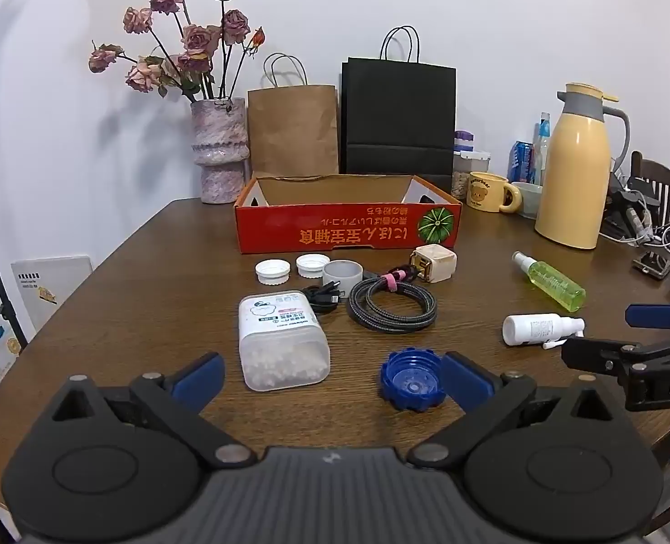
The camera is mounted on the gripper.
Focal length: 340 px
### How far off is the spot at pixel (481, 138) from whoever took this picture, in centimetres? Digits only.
83.6

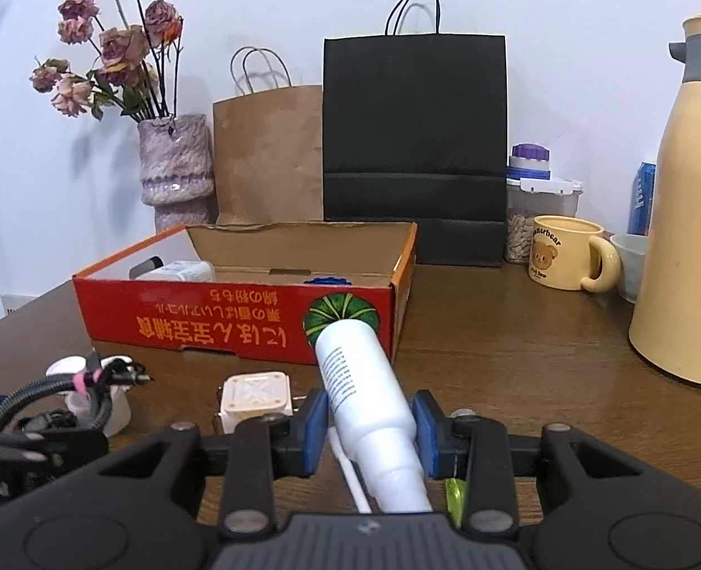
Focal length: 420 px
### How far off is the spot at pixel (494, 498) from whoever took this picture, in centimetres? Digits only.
6.0

